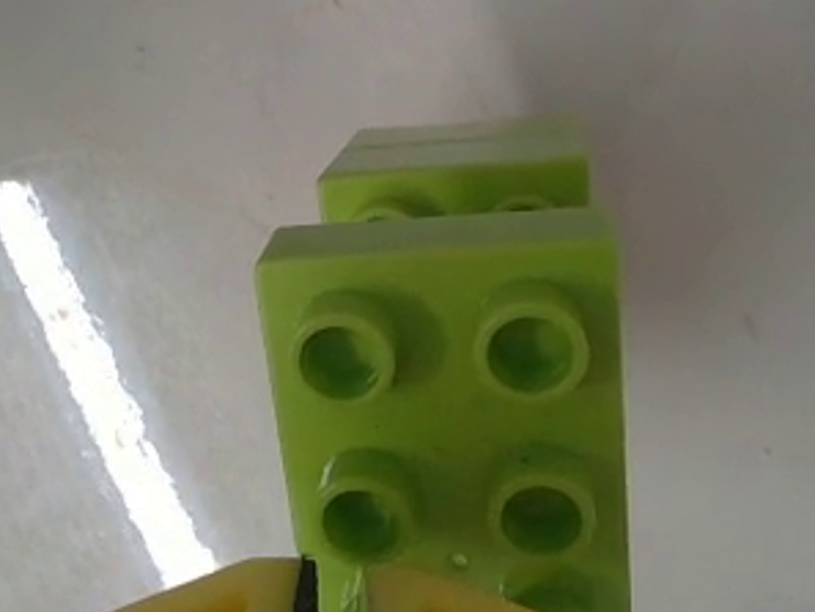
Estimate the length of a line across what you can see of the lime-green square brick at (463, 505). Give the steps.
True size ≈ 3.1 cm
Endpoints: (294, 518), (623, 494)
Size in pixels = √((623 − 294)² + (518 − 494)²) = 330 px
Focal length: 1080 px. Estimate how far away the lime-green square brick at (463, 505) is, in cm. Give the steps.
Distance = focal length × true size ÷ size in pixels = 1080 × 3.1 ÷ 330 = 10.1 cm
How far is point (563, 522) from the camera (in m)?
0.099
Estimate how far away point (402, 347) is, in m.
0.096
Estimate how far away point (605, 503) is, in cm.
9.8
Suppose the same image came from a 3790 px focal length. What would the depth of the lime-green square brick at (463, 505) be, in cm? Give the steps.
Distance = focal length × true size ÷ size in pixels = 3790 × 3.1 ÷ 330 = 35.6 cm
